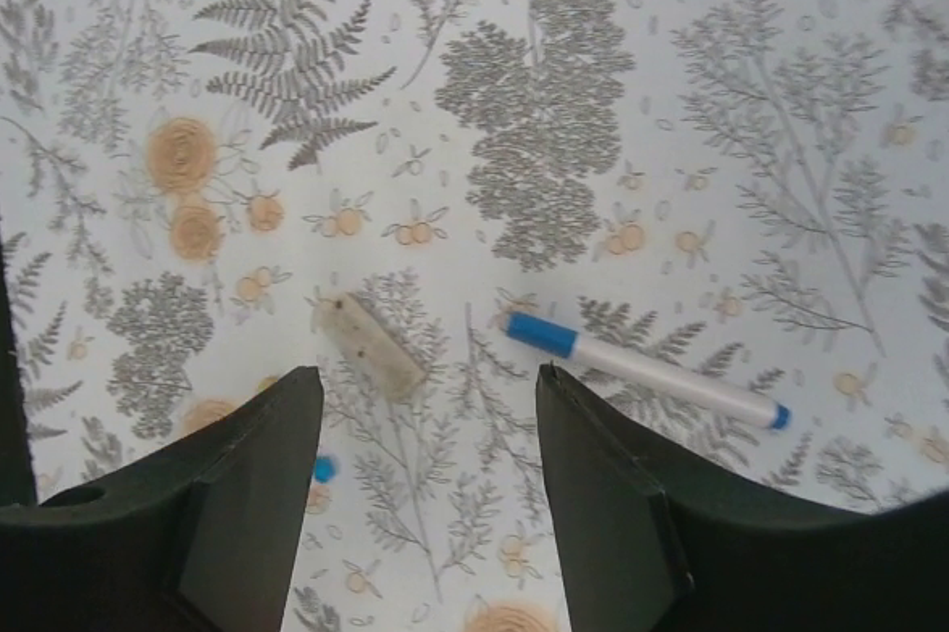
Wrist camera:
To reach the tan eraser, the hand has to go left.
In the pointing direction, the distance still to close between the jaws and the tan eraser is 4 in.
